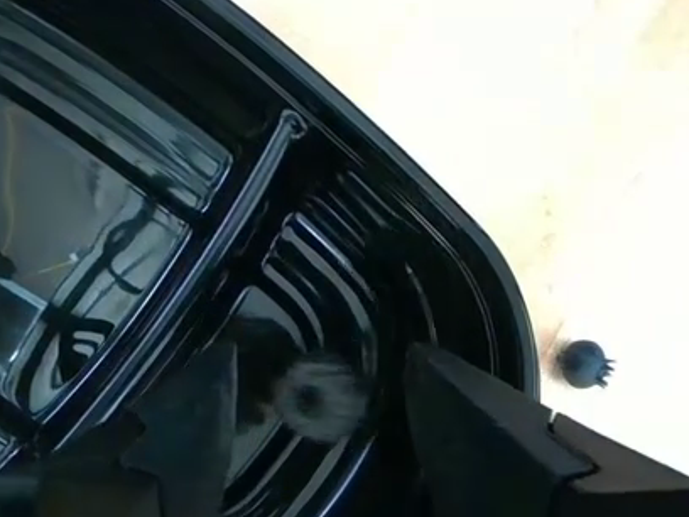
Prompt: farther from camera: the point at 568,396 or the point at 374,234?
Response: the point at 568,396

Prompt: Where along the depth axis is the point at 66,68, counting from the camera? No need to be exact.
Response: 14 cm

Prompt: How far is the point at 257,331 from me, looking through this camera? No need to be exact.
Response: 15 cm

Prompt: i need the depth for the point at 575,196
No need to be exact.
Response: 19 cm

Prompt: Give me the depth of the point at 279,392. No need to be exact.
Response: 15 cm

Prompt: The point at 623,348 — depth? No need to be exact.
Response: 19 cm

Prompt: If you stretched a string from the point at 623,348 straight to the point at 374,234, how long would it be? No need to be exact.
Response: 10 cm

